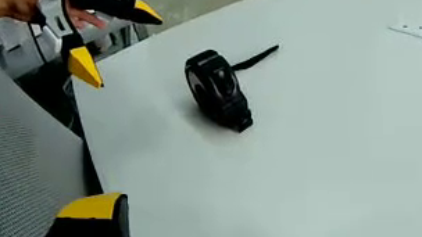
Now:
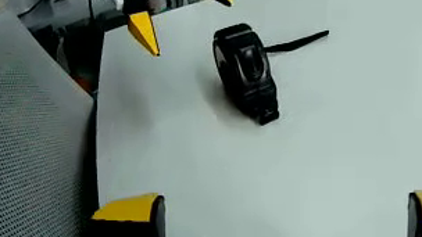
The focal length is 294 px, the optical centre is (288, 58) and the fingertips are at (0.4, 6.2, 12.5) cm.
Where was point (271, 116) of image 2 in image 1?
[247, 123]
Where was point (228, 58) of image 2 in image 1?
[203, 81]
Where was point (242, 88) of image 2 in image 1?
[219, 103]
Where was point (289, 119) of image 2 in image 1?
[260, 128]
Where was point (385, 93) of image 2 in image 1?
[337, 91]
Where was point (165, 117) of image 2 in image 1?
[155, 141]
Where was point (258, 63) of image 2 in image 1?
[229, 80]
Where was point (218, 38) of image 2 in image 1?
[191, 65]
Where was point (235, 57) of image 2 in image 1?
[209, 79]
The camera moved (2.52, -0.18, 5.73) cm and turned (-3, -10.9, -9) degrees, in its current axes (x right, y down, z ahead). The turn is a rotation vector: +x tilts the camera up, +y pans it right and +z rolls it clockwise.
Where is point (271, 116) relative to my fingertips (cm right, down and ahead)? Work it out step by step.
In image 1: (247, 123)
Lens distortion: too large to triangulate
Depth by eye ≈ 30.7 cm
Right of the camera = (x - centre x) · depth / focal length = (271 - 288) · 30.7 / 294 = -1.8 cm
Down from the camera = (y - centre y) · depth / focal length = (116 - 58) · 30.7 / 294 = 6.1 cm
From the fingertips = (right, down, depth) - fingertips = (-1.8, 6.1, 30.7) - (0.4, 6.2, 12.5) = (-2.2, -0.1, 18.2) cm
Between the fingers? no
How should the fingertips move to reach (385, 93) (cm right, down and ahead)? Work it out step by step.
In image 1: (337, 91)
Lens distortion: small
With the camera's turn undone = (337, 91) rotated by (3, 10.9, 9) degrees = (391, 89)
Disparity in x = 391 - 385 = 6 px, too small to triangulate
Depth by eye ≈ 33.8 cm
Right of the camera ≈ 11.6 cm
Down from the camera ≈ 4.2 cm
From the fingertips = (right, down, depth) - fingertips = (11.6, 4.2, 33.8) - (0.4, 6.2, 12.5) = (11.2, -2.0, 21.3) cm
Between the fingers? no
